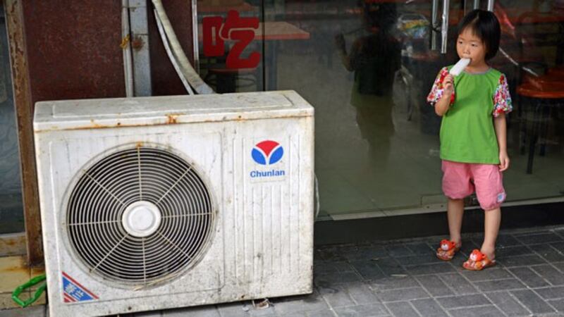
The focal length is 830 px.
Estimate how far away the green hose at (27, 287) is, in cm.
434.8
